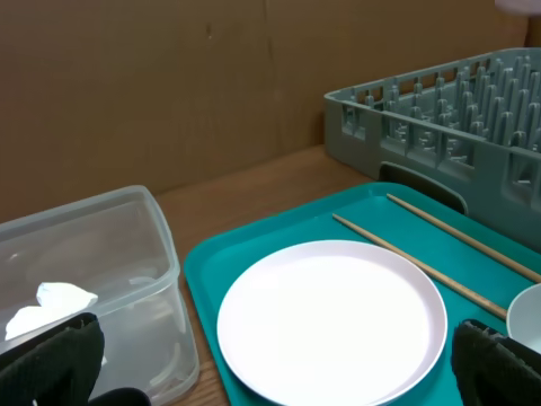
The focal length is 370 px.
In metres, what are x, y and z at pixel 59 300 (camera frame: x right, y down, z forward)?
(-0.192, 0.088, 0.334)

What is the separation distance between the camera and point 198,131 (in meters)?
0.599

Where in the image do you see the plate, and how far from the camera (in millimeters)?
(329, 321), 313 millimeters

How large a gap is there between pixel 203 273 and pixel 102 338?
1.008ft

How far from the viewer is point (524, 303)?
0.826 ft

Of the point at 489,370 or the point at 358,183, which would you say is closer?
the point at 489,370

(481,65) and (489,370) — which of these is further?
(481,65)

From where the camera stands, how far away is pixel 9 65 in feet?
1.540

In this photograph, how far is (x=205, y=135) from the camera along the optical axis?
606mm

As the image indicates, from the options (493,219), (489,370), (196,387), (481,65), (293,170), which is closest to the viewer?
(489,370)

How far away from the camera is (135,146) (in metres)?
0.569

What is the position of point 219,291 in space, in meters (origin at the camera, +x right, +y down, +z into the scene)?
(-0.052, 0.090, 0.372)

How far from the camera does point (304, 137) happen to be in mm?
682

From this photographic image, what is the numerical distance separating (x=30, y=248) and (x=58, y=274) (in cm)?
3.8

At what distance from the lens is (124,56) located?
516mm

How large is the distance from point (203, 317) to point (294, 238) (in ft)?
0.496

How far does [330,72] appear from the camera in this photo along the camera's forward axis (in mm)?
654

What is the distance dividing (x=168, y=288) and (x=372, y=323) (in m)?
0.172
